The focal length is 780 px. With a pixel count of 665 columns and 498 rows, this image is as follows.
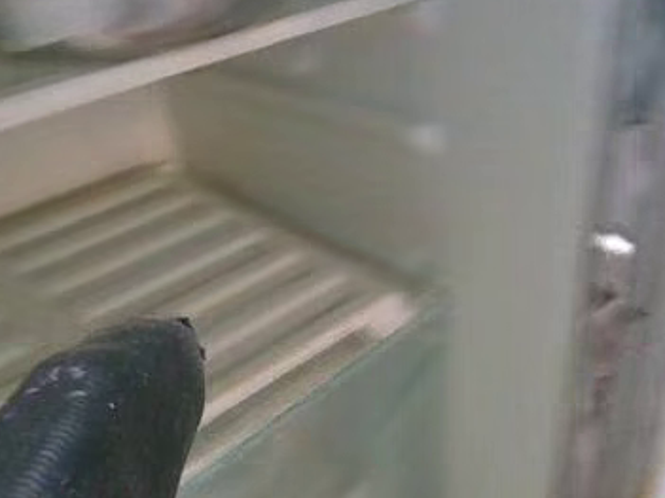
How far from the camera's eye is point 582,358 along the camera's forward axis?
420mm

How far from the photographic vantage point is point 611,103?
1.138ft

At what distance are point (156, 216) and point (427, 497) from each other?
0.267m

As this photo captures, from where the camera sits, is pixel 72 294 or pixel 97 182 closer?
pixel 72 294

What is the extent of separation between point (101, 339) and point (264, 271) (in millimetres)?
363

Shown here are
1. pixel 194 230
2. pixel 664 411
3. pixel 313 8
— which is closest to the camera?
pixel 313 8

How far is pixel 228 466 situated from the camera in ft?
1.198

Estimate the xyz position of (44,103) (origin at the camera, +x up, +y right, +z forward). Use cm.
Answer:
(4.6, -9.2, 26.2)

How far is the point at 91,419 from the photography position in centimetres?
7.1

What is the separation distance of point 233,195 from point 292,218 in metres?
0.042

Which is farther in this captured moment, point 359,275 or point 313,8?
point 359,275

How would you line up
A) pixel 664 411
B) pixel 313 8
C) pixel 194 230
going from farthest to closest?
pixel 194 230 > pixel 664 411 > pixel 313 8

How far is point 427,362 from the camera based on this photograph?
0.461 m

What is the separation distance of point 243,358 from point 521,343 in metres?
0.165

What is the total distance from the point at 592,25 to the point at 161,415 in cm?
30.8

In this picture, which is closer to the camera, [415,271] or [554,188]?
[554,188]

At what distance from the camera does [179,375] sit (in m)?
0.092

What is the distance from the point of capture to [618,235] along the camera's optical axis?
0.373 m

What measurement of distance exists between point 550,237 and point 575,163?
4.5 cm

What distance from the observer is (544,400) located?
45.1 centimetres

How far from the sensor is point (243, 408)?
36.0 cm

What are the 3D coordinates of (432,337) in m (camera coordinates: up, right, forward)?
(-0.053, 0.059, 0.454)

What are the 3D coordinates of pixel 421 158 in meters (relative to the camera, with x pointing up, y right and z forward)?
(0.050, 0.050, 0.436)
